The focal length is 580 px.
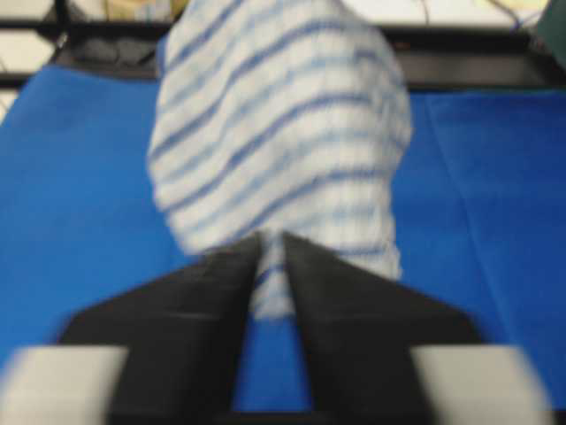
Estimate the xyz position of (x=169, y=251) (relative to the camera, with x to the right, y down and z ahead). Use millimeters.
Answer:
(-99, 28, 516)

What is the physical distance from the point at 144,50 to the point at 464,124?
45.4cm

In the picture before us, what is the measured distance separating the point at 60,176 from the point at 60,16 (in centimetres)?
38.8

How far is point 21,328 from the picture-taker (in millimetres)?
452

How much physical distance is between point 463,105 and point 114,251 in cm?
45.9

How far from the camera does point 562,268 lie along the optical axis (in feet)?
1.689

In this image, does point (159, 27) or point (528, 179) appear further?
point (159, 27)

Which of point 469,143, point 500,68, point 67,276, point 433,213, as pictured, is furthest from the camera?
point 500,68

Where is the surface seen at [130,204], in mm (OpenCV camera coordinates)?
(-146, -17, 563)

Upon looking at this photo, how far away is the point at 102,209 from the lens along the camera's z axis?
0.556m

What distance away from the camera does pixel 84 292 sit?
48.0cm

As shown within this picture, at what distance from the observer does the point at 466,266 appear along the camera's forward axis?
51.3cm

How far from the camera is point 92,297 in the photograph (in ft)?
1.560

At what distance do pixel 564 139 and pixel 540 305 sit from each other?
270 millimetres

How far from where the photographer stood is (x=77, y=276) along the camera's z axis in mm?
492

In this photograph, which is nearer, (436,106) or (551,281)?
(551,281)

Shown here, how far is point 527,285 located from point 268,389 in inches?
9.72

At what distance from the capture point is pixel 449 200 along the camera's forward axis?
0.581 metres

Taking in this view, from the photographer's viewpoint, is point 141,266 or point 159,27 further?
point 159,27

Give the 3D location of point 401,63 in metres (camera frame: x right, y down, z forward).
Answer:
(0.173, -0.223, 0.813)

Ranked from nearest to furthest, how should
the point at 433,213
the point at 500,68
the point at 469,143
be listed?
the point at 433,213, the point at 469,143, the point at 500,68

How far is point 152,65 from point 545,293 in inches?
22.56

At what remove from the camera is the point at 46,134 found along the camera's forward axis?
64.7 centimetres
